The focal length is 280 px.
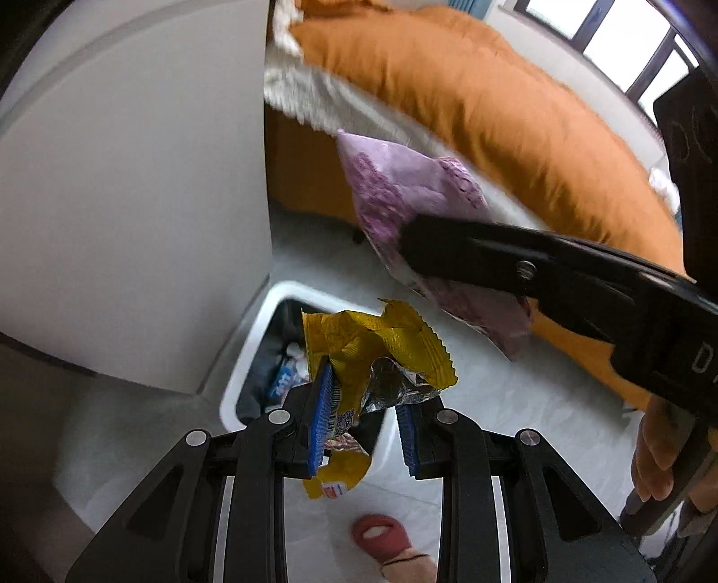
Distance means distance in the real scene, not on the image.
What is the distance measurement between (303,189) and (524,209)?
42.5 centimetres

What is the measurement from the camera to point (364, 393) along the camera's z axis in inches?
3.86

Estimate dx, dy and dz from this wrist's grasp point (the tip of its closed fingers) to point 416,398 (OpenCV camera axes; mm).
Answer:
(20, -2, -44)

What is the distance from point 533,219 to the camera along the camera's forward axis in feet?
1.131

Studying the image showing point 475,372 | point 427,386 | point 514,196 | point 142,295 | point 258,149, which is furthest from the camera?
point 475,372

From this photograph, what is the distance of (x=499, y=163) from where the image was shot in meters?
0.309

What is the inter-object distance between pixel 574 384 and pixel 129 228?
1164 millimetres

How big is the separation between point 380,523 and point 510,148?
2.445ft

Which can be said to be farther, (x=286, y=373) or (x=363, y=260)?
(x=363, y=260)

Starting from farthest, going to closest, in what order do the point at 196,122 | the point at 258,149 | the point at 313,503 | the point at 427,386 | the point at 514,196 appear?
the point at 313,503 > the point at 514,196 > the point at 258,149 > the point at 196,122 > the point at 427,386

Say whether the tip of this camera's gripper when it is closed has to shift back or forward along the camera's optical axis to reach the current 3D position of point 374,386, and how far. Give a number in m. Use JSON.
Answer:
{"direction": "back", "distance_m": 0.035}

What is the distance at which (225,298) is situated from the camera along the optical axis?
1.409 feet

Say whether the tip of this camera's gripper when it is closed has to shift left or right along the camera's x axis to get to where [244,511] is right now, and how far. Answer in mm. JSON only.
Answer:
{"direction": "left", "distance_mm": 24}

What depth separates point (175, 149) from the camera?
0.551ft

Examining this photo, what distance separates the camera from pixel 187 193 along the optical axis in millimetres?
218

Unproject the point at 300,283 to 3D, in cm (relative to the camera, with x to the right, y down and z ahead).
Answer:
(-14.1, -4.1, 67.4)

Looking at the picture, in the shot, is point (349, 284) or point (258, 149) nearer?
point (258, 149)

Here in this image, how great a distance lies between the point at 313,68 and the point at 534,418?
0.973 m

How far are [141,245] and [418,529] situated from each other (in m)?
0.757

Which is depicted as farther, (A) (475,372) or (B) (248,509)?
(A) (475,372)

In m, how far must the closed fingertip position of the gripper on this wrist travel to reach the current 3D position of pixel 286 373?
0.462

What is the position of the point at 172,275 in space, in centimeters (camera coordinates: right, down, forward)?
(-20.7, -2.8, 25.8)

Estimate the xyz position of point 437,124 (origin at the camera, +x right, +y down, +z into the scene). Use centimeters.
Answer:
(10.6, -23.2, 30.1)

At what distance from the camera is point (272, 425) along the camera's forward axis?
73 mm

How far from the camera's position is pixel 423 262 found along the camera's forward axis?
2.96 inches

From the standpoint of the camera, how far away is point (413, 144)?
1.085 ft

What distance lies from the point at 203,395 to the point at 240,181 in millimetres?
467
